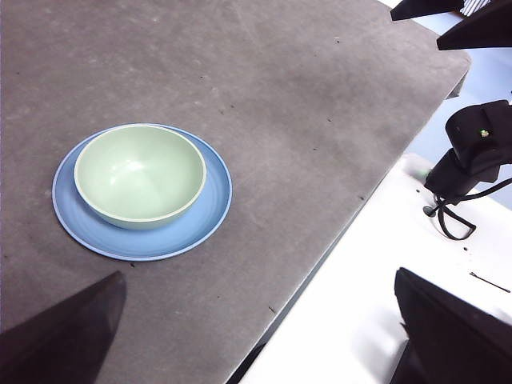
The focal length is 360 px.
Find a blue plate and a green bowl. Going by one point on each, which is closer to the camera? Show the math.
Blue plate: pixel (166, 242), depth ≈ 41.6 cm
Green bowl: pixel (141, 172), depth ≈ 46.7 cm
Comparison: 41.6 < 46.7
Closer: blue plate
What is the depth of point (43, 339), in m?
0.083
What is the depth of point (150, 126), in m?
0.458
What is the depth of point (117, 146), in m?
0.450
